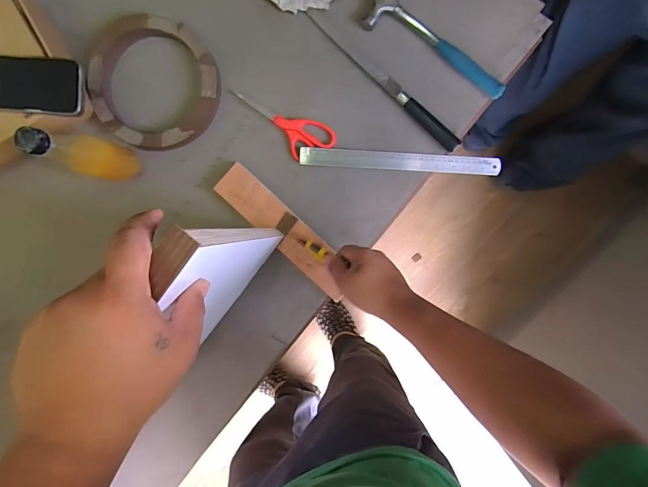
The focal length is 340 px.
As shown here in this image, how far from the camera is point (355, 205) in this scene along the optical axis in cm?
57.0

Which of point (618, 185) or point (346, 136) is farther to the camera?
point (618, 185)

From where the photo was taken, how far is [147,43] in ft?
1.825

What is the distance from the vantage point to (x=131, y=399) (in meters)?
0.196

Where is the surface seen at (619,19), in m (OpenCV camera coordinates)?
(0.444, -0.337, 0.517)

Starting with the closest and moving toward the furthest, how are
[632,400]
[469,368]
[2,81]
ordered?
[469,368]
[2,81]
[632,400]

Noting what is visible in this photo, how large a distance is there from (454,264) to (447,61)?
29.33 inches

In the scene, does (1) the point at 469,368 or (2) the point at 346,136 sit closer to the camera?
(1) the point at 469,368

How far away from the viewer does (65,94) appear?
505 mm

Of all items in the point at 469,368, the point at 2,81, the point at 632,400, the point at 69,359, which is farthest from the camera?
the point at 632,400

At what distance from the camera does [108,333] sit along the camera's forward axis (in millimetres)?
192

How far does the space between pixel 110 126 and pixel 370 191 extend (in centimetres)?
43.3

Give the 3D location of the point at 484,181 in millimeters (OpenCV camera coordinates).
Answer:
(493, -190, 1056)

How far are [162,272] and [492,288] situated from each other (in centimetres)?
118.1

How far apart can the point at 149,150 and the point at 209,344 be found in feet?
1.094

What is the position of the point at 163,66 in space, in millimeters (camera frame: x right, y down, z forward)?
(-258, -284, 553)

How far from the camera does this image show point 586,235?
1.102 metres

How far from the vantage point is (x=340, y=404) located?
56.1 cm

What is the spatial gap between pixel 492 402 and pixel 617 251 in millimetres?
991

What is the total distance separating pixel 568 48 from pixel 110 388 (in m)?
0.830

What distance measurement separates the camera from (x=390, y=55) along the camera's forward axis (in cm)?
55.0

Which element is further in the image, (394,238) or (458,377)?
(394,238)

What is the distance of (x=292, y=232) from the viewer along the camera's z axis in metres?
0.553
